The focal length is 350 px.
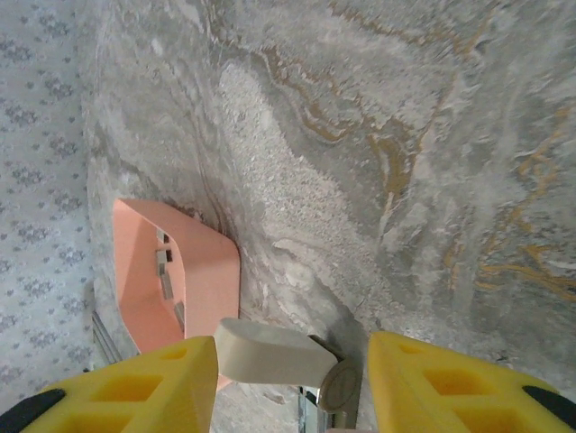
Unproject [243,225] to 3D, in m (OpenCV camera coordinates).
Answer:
(-0.030, 0.006, 0.239)

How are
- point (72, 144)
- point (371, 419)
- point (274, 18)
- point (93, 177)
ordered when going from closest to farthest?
point (371, 419) < point (274, 18) < point (93, 177) < point (72, 144)

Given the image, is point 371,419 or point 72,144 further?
point 72,144

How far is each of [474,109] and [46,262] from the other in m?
0.85

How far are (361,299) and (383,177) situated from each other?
0.06 m

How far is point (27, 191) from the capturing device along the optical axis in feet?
2.28

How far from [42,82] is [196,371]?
2.691ft

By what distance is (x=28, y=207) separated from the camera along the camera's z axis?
0.70 m

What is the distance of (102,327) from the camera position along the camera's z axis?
72.7cm

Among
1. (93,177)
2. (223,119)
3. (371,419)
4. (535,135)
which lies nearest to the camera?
(535,135)

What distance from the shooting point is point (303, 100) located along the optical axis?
182mm

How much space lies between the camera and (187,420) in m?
0.07

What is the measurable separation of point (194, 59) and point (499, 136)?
240mm

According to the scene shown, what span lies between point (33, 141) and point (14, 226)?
0.17 meters

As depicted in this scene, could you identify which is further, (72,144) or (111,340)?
(72,144)

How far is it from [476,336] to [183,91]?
0.28 metres

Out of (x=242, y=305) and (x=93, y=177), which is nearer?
(x=242, y=305)

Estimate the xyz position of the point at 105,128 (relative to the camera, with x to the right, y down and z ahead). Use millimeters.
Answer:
(-281, -135, 538)

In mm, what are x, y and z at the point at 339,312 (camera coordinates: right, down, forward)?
(26, 48, 175)

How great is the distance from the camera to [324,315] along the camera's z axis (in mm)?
184

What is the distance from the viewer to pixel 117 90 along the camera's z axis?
1.519ft

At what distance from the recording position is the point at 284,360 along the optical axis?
0.13 metres

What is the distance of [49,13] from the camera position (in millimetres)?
677
